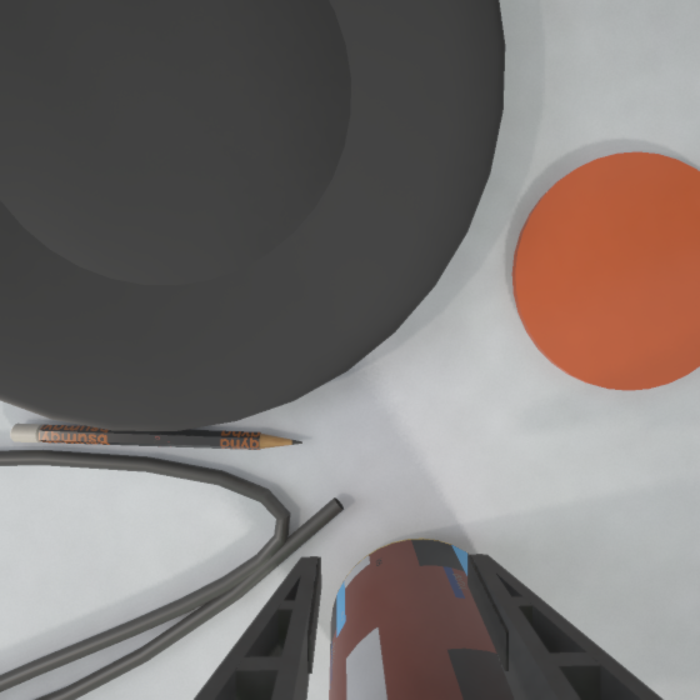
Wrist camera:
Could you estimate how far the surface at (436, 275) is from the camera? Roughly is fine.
It's about 0.19 m away.
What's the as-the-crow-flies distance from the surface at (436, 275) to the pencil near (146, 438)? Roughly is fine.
They're about 0.13 m apart.
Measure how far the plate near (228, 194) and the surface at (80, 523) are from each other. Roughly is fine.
That's roughly 0.15 m.
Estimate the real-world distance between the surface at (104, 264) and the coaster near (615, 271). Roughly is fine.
About 0.21 m, straight-line.
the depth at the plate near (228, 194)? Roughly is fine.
Maybe 0.20 m.
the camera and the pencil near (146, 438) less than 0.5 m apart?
Yes.
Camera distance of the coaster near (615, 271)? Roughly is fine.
About 0.21 m.
